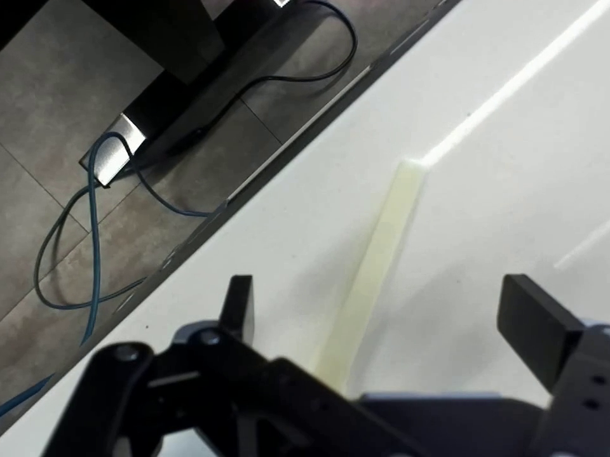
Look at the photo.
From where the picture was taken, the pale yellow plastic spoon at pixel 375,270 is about 192 millimetres away.
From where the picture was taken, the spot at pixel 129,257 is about 1079 millimetres away.
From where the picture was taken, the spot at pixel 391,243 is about 191 millimetres away.
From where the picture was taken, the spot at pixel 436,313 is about 194 millimetres away.
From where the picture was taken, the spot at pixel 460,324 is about 195 millimetres away.
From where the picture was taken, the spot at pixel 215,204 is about 1071 millimetres away.
